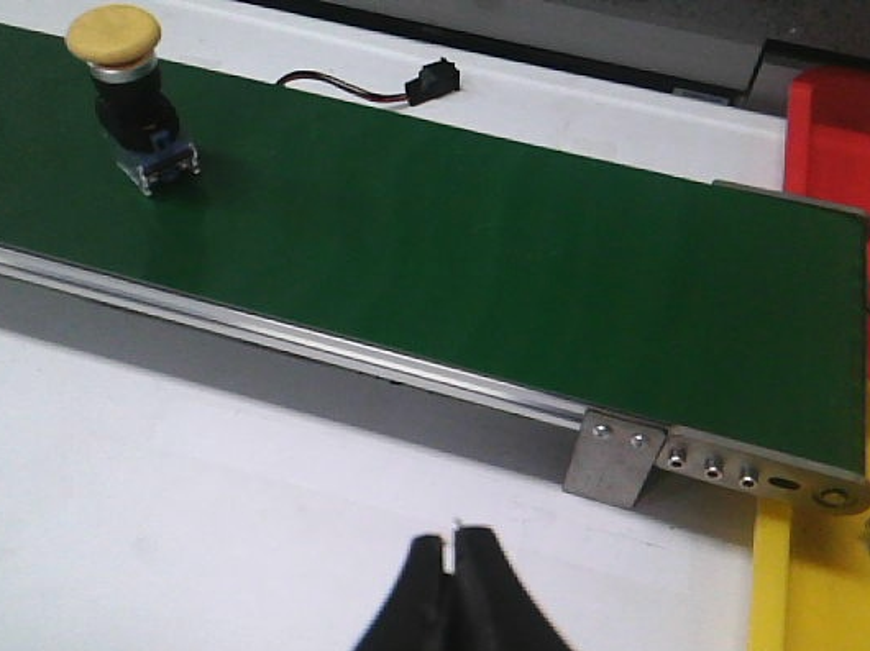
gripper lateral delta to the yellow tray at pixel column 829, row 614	16.1 centimetres right
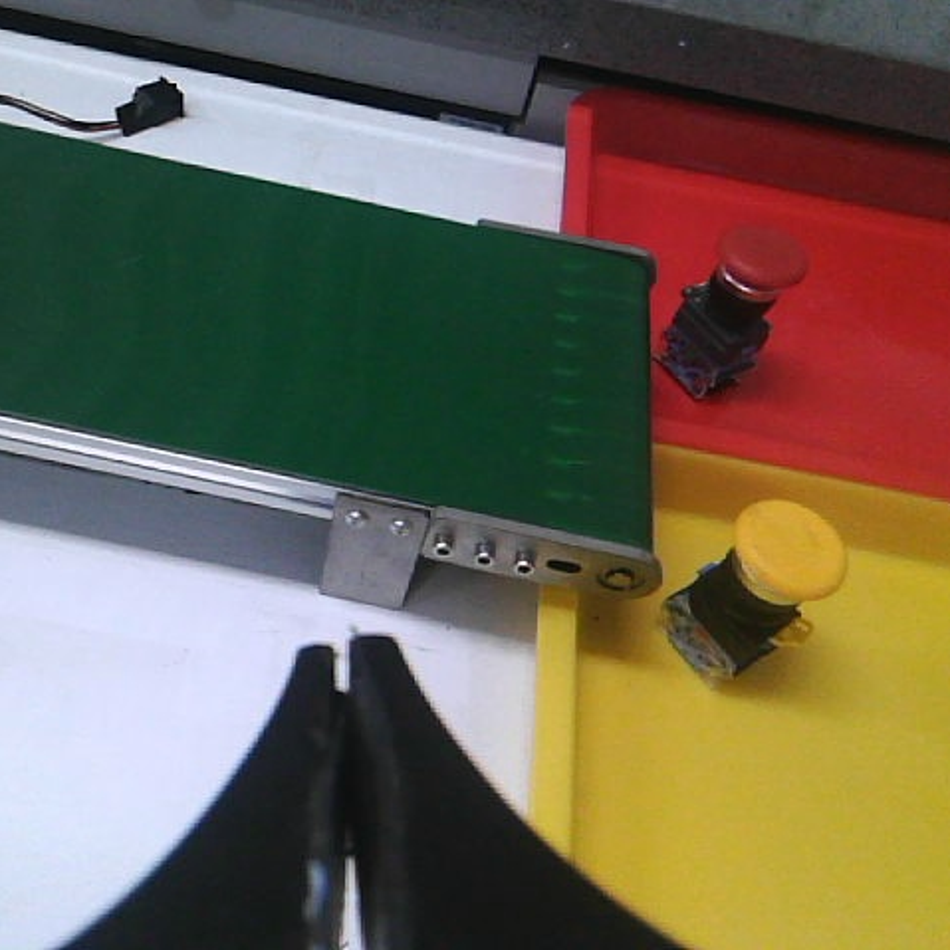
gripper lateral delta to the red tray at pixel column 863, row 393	24.9 centimetres right
